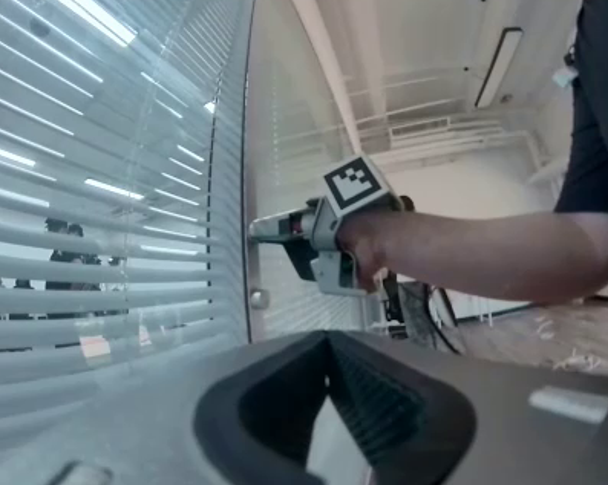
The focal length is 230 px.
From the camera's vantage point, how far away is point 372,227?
246mm

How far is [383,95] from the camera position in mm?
2612

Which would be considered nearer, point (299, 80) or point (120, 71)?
point (120, 71)

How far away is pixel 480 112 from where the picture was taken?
2485 millimetres

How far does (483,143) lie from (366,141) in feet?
5.74

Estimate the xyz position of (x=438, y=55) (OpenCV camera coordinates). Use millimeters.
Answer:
(1531, -2096, 1888)

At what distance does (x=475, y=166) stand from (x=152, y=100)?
392.9 cm

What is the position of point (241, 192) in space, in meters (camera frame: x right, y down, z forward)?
(-0.098, -0.077, 0.346)

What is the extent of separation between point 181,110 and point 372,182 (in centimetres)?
25.9

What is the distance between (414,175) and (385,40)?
6.442 feet

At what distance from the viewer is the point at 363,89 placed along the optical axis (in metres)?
2.54

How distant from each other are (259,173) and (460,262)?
0.34 meters

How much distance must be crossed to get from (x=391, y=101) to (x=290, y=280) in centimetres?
325.1

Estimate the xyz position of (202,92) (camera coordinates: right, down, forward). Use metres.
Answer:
(-0.153, -0.219, 0.286)

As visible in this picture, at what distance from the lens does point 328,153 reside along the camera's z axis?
102.8 centimetres

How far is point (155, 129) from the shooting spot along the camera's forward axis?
0.22 metres

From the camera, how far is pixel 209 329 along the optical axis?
0.27 metres

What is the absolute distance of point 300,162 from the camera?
645 millimetres

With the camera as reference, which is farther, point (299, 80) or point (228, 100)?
point (299, 80)

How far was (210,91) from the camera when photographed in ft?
0.99

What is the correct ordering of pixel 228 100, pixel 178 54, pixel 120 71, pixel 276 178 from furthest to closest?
pixel 276 178 > pixel 228 100 > pixel 178 54 > pixel 120 71

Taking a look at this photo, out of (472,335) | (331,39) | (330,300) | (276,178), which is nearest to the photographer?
(276,178)
